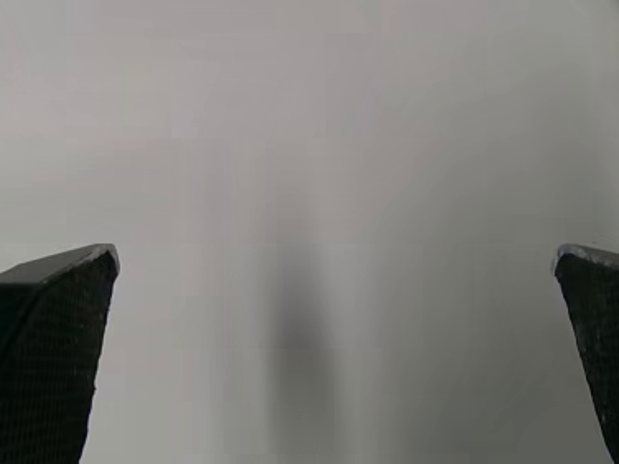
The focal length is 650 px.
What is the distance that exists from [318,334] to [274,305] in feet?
0.051

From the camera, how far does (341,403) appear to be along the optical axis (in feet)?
0.596

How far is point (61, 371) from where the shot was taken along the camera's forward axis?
0.077m

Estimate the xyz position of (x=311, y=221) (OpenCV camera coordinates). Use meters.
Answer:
(0.000, -0.003, 0.199)

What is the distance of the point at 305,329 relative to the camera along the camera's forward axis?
0.189m

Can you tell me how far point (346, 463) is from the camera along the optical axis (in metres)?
0.177

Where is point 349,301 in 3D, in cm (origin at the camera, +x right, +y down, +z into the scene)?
(1.1, 2.0, 19.0)

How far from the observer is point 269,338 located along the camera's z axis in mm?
188

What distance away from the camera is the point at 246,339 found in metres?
0.188

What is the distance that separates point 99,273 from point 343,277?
10.7 cm

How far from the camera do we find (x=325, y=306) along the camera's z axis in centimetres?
19.1

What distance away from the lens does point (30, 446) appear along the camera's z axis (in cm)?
6.8

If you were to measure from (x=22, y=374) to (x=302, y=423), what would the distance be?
124mm

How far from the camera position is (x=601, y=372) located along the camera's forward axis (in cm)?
9.0

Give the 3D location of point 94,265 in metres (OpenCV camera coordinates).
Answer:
(-0.031, 0.005, 0.092)
